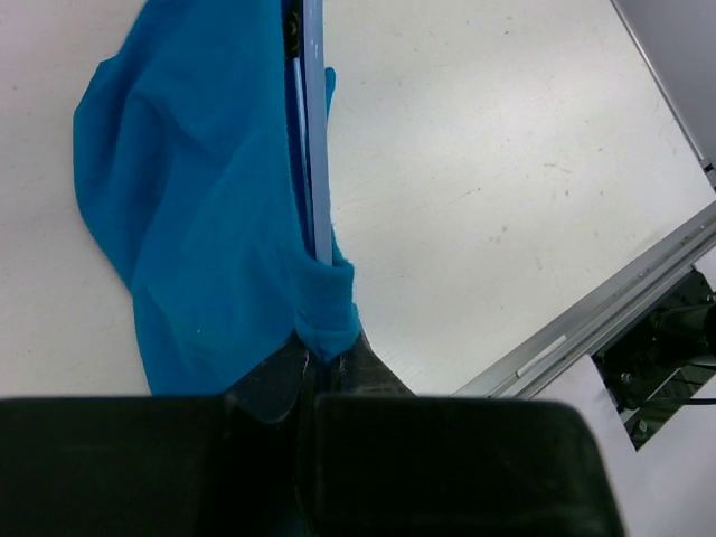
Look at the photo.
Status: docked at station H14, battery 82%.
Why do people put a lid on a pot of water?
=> A lid traps heat, so the water boils sooner.
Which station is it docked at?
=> It is docked at station H14.
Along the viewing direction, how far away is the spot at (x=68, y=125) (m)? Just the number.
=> 0.333
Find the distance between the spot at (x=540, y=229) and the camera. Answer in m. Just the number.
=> 0.464
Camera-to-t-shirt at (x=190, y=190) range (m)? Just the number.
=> 0.327
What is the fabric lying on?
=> It is lying on a pale, flat surface with a metal rail along one edge.
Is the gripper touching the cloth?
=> Yes, it is pinching it.
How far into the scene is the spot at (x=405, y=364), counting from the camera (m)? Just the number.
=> 0.388
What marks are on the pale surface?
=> Small dark scuffs and scratches
